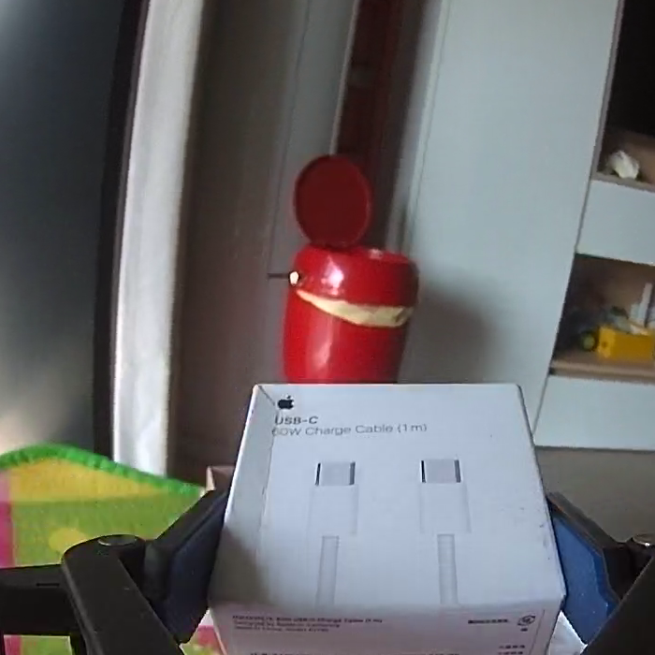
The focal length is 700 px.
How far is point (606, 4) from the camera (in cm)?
154.4
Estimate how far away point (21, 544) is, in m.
0.378
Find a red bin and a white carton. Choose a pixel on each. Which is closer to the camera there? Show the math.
Red bin: pixel (349, 304), depth ≈ 124.4 cm
White carton: pixel (385, 531), depth ≈ 12.8 cm
Comparison: 12.8 < 124.4
Closer to the camera: white carton
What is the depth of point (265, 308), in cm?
146.0
